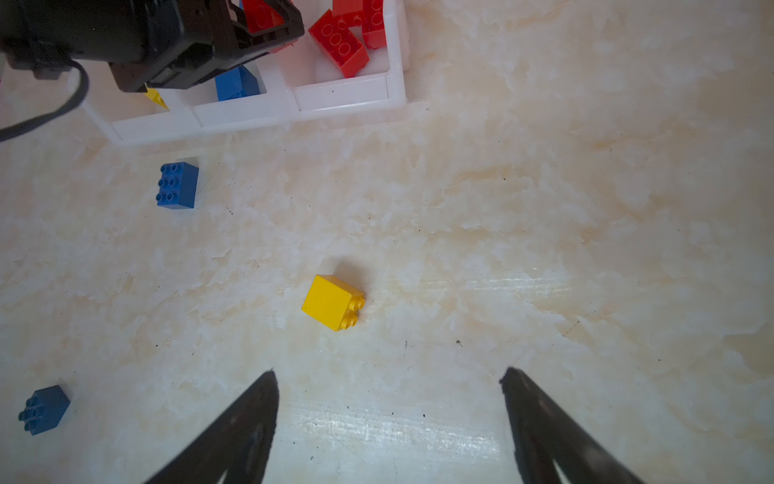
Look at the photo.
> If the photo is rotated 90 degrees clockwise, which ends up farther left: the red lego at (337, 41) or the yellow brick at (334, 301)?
The yellow brick
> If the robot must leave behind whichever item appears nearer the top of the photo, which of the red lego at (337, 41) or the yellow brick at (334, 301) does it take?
The yellow brick
